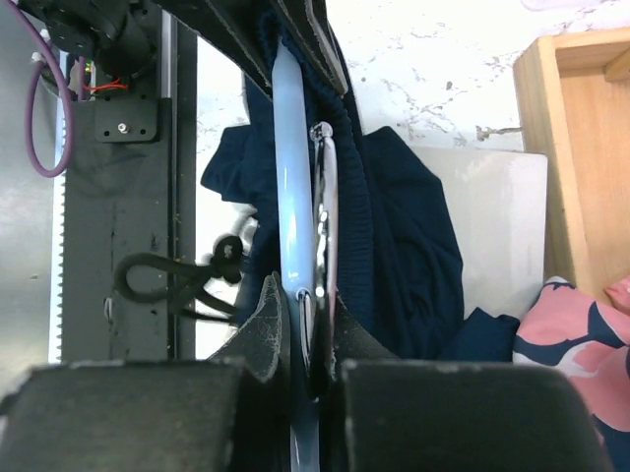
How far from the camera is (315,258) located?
12.3 cm

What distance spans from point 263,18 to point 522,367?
149 mm

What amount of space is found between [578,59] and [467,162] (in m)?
0.17

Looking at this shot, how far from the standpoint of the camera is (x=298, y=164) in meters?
0.13

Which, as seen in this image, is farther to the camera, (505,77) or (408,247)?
(505,77)

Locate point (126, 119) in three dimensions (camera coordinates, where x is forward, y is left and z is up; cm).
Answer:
(41.6, 20.3, 12.8)

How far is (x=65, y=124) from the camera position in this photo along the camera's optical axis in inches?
16.82

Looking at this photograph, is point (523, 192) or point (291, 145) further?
point (523, 192)

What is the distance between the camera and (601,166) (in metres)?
0.40

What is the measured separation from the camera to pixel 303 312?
0.11 meters

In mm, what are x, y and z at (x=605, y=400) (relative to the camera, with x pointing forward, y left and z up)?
(227, -175, -98)

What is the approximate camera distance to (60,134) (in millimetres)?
426

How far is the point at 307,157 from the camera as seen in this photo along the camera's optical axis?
133 mm

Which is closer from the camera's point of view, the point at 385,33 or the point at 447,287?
the point at 447,287

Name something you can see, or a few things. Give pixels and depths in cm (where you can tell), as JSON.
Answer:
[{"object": "hanger bar", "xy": [291, 178]}, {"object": "metal clip", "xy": [324, 197], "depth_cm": 12.7}, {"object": "black drawstring", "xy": [188, 280]}, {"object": "shorts", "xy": [404, 246], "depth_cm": 34.1}]

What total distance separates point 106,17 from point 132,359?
1.061 ft

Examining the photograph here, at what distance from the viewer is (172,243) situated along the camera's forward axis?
1.364ft

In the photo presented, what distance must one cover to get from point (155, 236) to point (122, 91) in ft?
0.54
